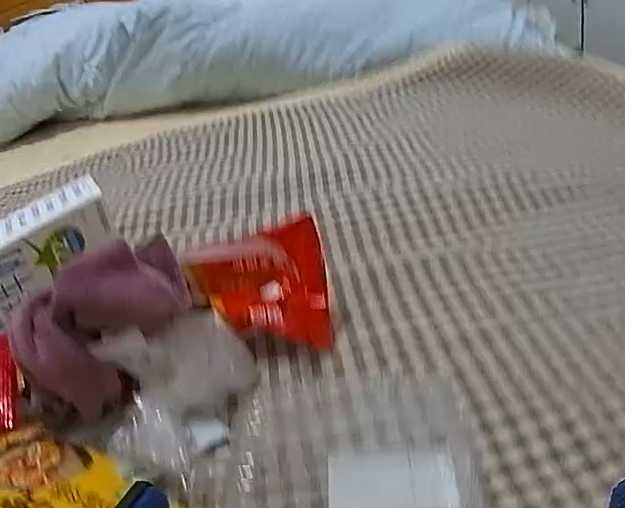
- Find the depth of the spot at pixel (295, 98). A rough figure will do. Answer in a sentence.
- It's about 82 cm away.
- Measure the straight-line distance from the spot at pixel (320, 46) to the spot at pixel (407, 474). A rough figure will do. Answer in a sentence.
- I'd say 77 cm.
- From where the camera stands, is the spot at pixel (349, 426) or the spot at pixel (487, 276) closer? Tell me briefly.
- Closer: the spot at pixel (349, 426)
